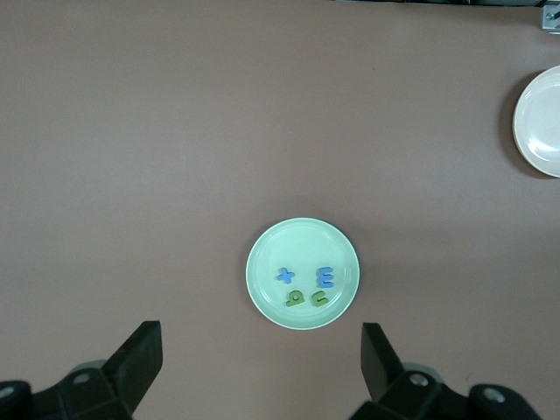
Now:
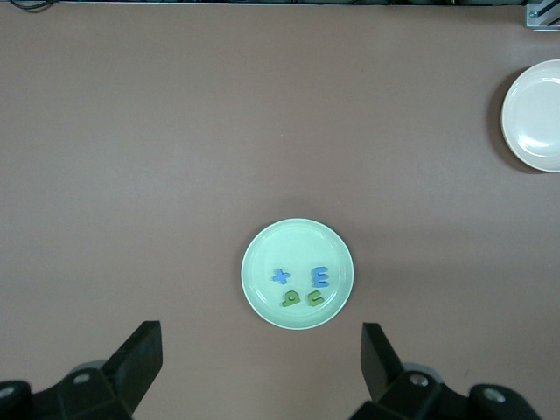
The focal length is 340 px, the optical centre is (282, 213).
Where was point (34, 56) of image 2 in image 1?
[39, 44]
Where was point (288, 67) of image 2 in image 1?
[299, 63]
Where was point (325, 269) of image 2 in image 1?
[331, 270]
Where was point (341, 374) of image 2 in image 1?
[343, 374]
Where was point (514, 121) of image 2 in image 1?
[526, 125]
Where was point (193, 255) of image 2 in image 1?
[197, 251]
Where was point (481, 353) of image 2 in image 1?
[484, 357]
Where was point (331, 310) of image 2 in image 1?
[335, 310]
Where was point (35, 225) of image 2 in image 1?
[37, 217]
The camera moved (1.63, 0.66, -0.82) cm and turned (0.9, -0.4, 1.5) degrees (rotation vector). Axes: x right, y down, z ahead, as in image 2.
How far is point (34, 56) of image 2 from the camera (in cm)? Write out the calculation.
Match in image 1: (39, 44)
Lens distortion: small
Without the rotation = (39, 44) rotated by (-0.9, 0.4, -1.5) degrees = (40, 58)
Shift in x = 40 - 34 = 6 px, too small to triangulate
Estimated depth ≈ 60.4 cm
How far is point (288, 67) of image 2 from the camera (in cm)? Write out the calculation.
Match in image 1: (299, 63)
Lens distortion: small
Without the rotation = (299, 63) rotated by (-0.9, 0.4, -1.5) degrees = (297, 69)
Shift in x = 297 - 288 = 9 px, too small to triangulate
Estimated depth ≈ 61.4 cm
